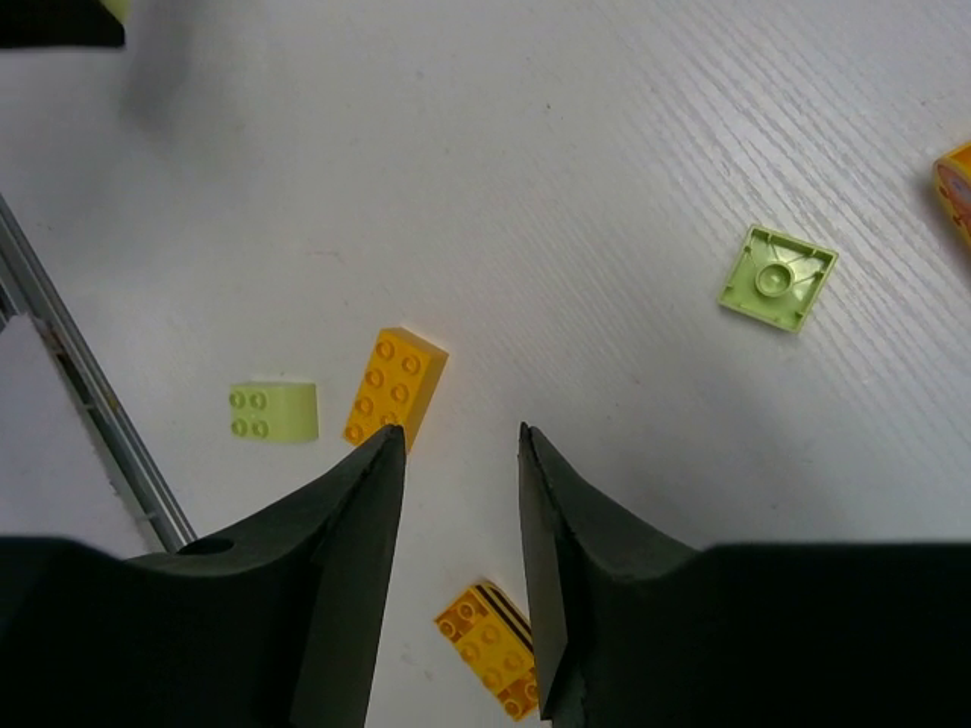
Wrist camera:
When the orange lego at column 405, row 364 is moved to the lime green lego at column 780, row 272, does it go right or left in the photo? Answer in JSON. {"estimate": "right"}
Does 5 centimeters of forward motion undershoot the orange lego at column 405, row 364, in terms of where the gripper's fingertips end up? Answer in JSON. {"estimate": true}
